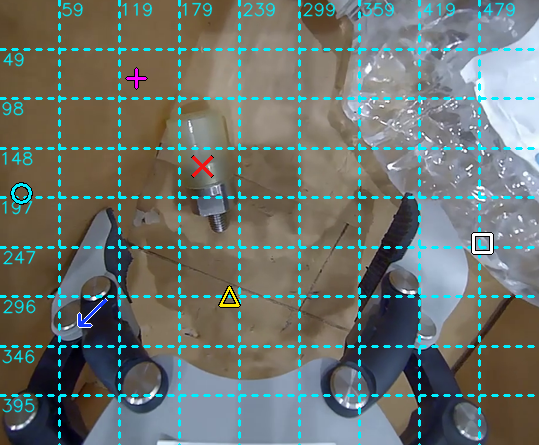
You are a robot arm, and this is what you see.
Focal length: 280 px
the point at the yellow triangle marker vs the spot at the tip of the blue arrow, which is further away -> The point at the yellow triangle marker.
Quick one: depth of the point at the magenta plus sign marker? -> About 97 millimetres.
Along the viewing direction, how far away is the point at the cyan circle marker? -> About 71 millimetres.
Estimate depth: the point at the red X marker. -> About 131 millimetres.
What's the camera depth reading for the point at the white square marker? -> About 127 millimetres.
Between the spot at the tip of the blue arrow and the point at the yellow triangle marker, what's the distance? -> About 98 millimetres.
